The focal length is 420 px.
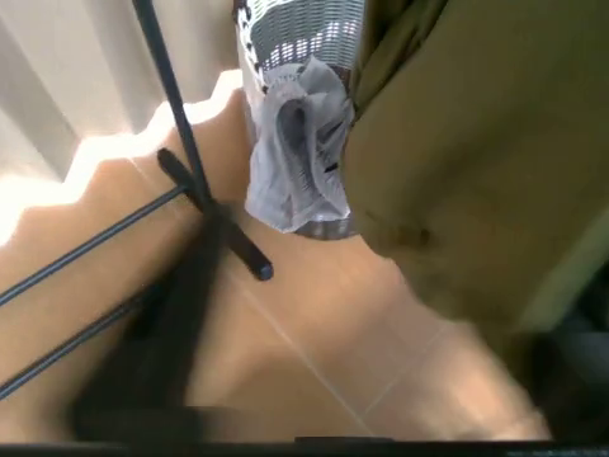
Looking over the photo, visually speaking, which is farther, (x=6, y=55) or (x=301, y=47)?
(x=301, y=47)

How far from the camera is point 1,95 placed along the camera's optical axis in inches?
27.80

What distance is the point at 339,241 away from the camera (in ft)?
2.788

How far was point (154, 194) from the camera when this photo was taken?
904mm

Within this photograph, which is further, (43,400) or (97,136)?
(97,136)

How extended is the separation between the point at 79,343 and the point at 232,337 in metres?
0.272

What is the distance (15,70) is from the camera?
2.331ft

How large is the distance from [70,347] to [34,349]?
6.3cm

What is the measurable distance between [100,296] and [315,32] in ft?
2.207

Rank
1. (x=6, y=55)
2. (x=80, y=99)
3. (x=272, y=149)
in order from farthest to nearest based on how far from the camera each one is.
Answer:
(x=80, y=99) > (x=6, y=55) > (x=272, y=149)

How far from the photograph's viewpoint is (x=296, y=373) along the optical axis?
735 mm

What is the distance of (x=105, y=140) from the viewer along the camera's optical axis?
926 mm

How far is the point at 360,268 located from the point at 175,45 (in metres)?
0.594

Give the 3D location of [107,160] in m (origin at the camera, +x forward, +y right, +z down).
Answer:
(0.940, -0.440, -0.152)

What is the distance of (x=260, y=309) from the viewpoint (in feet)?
2.574

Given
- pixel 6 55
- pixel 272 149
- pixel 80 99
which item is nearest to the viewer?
pixel 272 149

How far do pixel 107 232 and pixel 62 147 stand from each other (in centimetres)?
19.9

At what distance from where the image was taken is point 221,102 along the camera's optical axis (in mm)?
1026

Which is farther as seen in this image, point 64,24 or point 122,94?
point 122,94

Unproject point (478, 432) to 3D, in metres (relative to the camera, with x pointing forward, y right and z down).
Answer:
(0.708, 0.300, 0.352)

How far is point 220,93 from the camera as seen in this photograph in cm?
104.1

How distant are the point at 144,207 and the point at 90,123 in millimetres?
206

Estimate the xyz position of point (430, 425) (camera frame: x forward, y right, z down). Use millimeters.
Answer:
(708, 216, 339)
